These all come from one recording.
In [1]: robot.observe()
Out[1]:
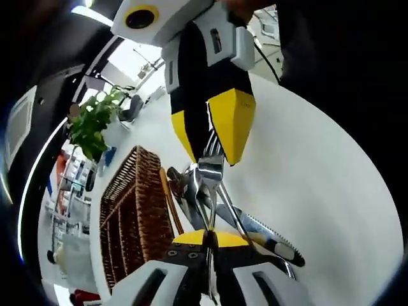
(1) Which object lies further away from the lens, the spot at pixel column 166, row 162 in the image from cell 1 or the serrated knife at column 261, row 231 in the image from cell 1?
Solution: Between the spot at pixel column 166, row 162 in the image from cell 1 and the serrated knife at column 261, row 231 in the image from cell 1, the more distant from the lens is the spot at pixel column 166, row 162 in the image from cell 1.
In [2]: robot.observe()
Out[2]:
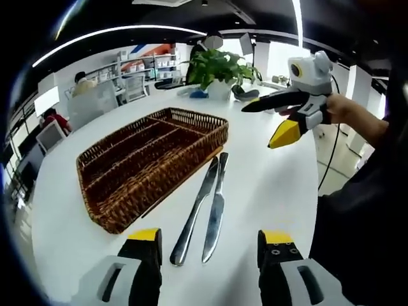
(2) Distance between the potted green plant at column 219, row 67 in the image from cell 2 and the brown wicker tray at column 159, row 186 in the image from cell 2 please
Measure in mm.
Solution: The potted green plant at column 219, row 67 in the image from cell 2 and the brown wicker tray at column 159, row 186 in the image from cell 2 are 619 mm apart.
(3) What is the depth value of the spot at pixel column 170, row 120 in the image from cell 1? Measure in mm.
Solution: The distance from the camera to the spot at pixel column 170, row 120 in the image from cell 1 is 304 mm.
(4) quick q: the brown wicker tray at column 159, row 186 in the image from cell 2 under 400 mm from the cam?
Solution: Yes.
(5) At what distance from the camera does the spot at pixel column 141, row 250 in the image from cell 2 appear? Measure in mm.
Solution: From the lens, the spot at pixel column 141, row 250 in the image from cell 2 is about 65 mm away.
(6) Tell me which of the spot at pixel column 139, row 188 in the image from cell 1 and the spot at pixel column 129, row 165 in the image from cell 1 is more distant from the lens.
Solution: Of the two, the spot at pixel column 139, row 188 in the image from cell 1 and the spot at pixel column 129, row 165 in the image from cell 1, the farther is the spot at pixel column 129, row 165 in the image from cell 1.
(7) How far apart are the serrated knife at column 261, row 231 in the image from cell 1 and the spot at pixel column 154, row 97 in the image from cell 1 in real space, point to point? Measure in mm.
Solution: The distance separating the serrated knife at column 261, row 231 in the image from cell 1 and the spot at pixel column 154, row 97 in the image from cell 1 is roughly 573 mm.
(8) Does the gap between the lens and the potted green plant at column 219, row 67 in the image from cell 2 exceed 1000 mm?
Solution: No.
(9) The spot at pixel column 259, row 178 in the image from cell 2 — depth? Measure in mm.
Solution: The camera's distance to the spot at pixel column 259, row 178 in the image from cell 2 comes out to 249 mm.
